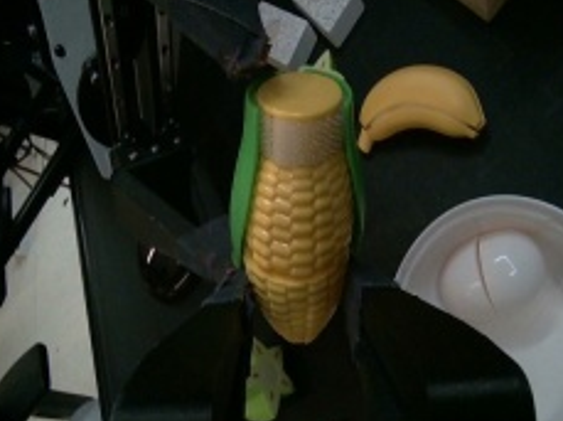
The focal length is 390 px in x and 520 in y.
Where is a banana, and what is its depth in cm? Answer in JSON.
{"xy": [438, 99], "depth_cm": 26.5}
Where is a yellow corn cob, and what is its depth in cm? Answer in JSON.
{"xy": [296, 254], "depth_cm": 10.9}
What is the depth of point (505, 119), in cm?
26.1
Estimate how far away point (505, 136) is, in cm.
25.9
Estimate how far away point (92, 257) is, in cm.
53.4
